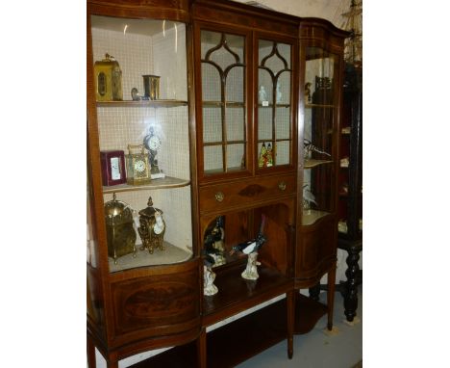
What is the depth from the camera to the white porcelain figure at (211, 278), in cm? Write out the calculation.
Edge pixels: (210, 267), (210, 296)
Actual size across the view ≈ 16.6 cm
Size in pixels = 296 − 267 = 29 px
Focal length ≈ 340 px
Distance = focal length × actual size ÷ size in pixels = 340 × 16.6 ÷ 29 = 194.6 cm
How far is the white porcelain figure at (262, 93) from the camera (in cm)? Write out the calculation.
Edge pixels: (260, 85), (261, 103)
Actual size across the view ≈ 9.6 cm
Size in pixels = √((261 − 260)² + (103 − 85)²) = 18 px
Distance = focal length × actual size ÷ size in pixels = 340 × 9.6 ÷ 18 = 181.3 cm
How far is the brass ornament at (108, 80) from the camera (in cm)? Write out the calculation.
Edge pixels: (107, 52), (109, 102)
Actual size across the view ≈ 20.5 cm
Size in pixels = √((109 − 107)² + (102 − 52)²) = 50 px
Distance = focal length × actual size ÷ size in pixels = 340 × 20.5 ÷ 50 = 139.4 cm
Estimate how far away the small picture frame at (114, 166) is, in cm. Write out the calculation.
Edge pixels: (113, 150), (113, 185)
Actual size across the view ≈ 15.3 cm
Size in pixels = 185 − 150 = 35 px
Distance = focal length × actual size ÷ size in pixels = 340 × 15.3 ÷ 35 = 148.6 cm
